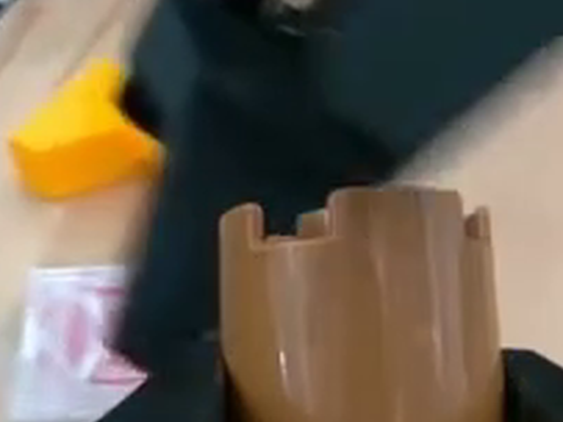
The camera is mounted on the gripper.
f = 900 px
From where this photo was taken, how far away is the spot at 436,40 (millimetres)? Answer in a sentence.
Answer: The estimated depth of the spot at 436,40 from the camera is 95 millimetres.
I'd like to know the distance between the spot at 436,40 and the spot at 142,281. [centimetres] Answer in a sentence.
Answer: The Euclidean distance from the spot at 436,40 to the spot at 142,281 measures 5.5 centimetres.
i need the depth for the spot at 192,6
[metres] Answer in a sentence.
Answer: The range from the camera to the spot at 192,6 is 0.165 metres.
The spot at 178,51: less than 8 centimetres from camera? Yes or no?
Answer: no
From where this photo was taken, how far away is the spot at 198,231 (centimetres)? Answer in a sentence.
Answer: The z-distance from the camera to the spot at 198,231 is 13.4 centimetres.
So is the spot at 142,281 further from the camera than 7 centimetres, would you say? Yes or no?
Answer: yes
